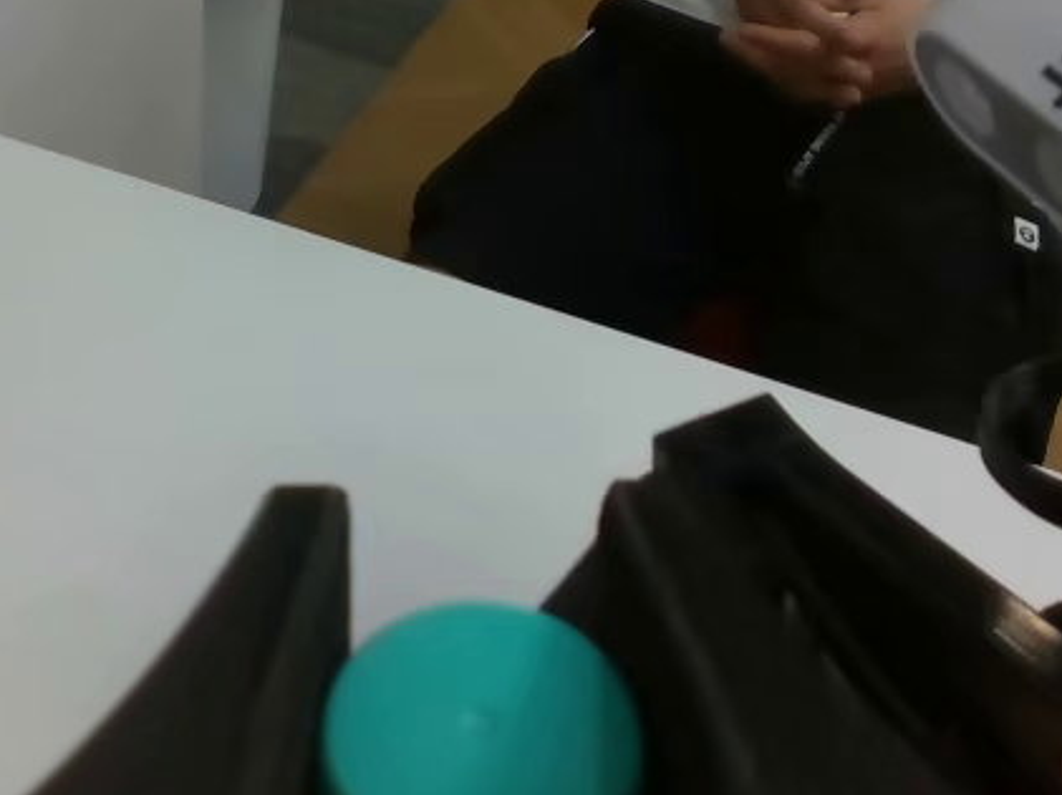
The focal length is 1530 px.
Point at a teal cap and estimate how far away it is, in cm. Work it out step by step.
Position in the image: (480, 710)
Edges: (326, 710), (634, 710)
Span in the image = 634 − 326 = 308 px
True span ≈ 2.1 cm
Depth = focal length × true span ÷ span in the image = 1530 × 2.1 ÷ 308 = 10.4 cm
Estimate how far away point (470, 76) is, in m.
2.21
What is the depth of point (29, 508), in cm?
51.6
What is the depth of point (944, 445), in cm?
62.0
